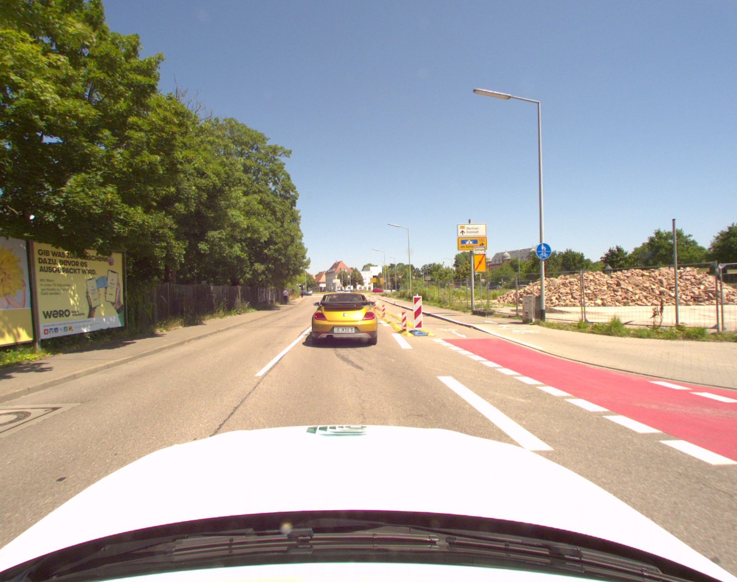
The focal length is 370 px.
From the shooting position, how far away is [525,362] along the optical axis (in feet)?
26.5

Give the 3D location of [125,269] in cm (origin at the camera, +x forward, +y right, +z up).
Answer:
(1246, -874, 77)

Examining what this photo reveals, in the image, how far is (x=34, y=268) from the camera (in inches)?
346

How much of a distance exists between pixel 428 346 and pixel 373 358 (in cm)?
236

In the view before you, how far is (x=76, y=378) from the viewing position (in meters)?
6.67

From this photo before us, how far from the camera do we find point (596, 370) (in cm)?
747

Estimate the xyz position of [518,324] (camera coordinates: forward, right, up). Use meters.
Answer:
(14.94, 5.67, -1.27)

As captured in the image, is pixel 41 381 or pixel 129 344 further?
pixel 129 344

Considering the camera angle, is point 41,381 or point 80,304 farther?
point 80,304

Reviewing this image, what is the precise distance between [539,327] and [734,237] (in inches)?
3038

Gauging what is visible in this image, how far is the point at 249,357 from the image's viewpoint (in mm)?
8397

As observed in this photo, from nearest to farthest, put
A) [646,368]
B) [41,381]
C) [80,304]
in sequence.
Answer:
[41,381] → [646,368] → [80,304]

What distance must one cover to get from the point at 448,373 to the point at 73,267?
1089 centimetres

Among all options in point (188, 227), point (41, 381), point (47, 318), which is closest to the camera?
point (41, 381)

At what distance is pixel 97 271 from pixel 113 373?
5.85 metres

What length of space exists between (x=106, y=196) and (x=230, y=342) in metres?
5.36

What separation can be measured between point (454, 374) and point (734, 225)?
85.4 metres

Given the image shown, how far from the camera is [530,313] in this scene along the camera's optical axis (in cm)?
1478

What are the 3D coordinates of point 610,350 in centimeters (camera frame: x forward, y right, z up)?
(958, 573, -140)

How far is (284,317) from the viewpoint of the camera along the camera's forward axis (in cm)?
2251

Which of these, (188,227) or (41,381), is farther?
(188,227)

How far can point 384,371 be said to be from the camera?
6997mm

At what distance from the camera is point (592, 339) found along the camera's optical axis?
11228 mm
